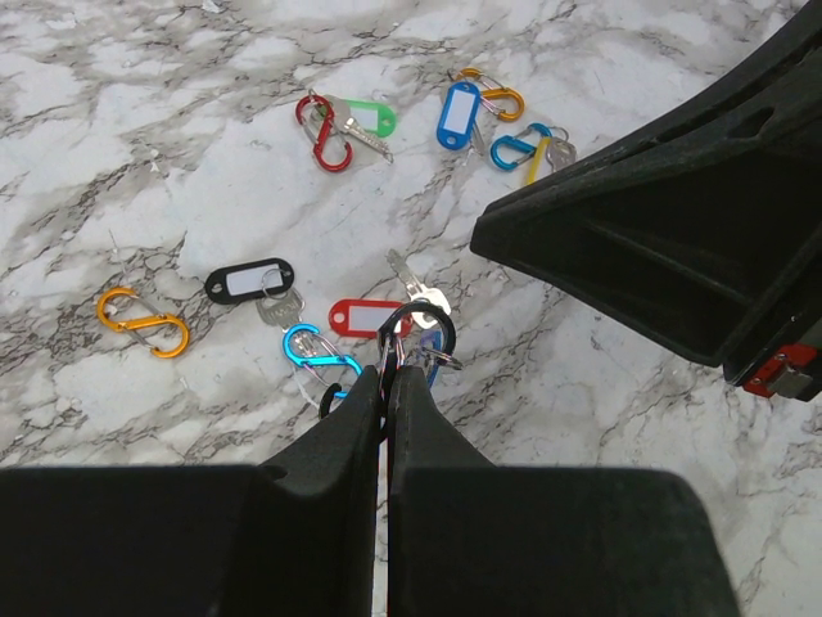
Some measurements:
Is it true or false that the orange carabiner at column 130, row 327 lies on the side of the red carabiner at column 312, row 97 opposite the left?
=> False
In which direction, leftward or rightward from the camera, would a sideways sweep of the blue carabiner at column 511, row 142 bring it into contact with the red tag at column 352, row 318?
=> Leftward
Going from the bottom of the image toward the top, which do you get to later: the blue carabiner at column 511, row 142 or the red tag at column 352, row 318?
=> The blue carabiner
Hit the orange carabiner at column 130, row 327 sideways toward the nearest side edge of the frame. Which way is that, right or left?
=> Left
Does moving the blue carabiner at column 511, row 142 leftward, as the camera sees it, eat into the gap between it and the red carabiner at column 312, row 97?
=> Yes
